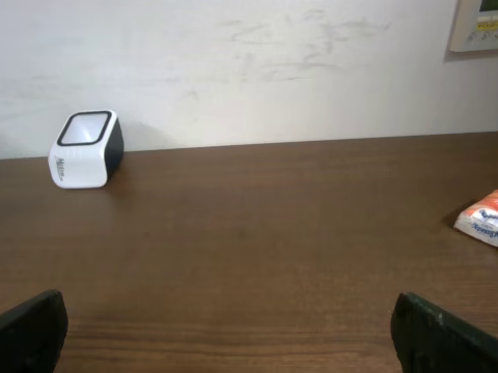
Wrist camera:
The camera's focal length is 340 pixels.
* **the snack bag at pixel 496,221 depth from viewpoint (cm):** 34
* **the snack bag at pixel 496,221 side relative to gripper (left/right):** right
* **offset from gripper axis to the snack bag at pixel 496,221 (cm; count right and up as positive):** (27, -10)
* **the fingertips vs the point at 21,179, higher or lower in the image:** lower
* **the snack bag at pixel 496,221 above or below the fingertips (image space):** above
